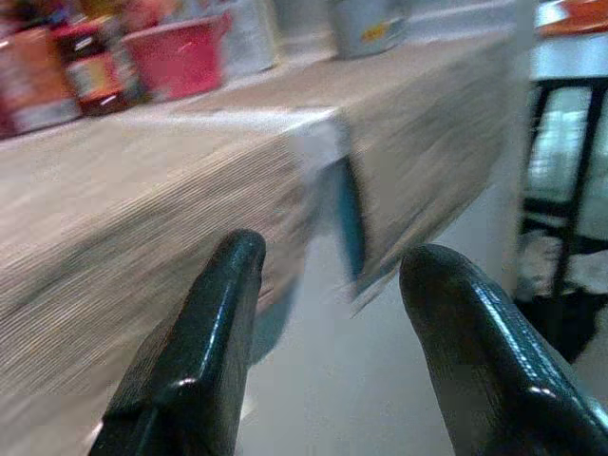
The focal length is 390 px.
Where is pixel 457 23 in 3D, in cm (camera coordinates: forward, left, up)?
(50.3, -19.6, 26.6)

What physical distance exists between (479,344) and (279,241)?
0.595 feet

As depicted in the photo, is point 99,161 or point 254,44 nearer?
point 99,161

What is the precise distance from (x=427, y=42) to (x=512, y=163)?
0.222 m

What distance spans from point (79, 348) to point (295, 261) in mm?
133

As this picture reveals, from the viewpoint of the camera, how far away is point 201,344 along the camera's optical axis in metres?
0.061

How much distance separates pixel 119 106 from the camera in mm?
521

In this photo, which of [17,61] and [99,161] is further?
[17,61]

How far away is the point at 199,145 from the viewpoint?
9.24 inches

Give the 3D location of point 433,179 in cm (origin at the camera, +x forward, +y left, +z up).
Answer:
(38.4, -12.5, 4.7)

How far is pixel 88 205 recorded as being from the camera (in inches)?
6.83

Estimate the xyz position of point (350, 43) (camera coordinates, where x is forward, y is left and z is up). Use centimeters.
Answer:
(51.0, -5.6, 24.3)

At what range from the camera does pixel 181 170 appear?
198mm

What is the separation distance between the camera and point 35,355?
0.153 metres

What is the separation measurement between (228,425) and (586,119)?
69.8 centimetres

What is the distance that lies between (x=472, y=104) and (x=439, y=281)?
1.283 feet

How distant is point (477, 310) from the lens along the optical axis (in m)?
0.069

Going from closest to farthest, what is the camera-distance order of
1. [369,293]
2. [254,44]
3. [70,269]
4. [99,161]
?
[70,269] → [99,161] → [369,293] → [254,44]

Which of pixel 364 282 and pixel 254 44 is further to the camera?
pixel 254 44

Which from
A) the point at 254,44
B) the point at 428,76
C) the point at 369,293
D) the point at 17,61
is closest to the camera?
the point at 428,76

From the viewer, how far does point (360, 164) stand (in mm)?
280

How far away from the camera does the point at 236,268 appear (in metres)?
0.082

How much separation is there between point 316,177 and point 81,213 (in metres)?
0.146
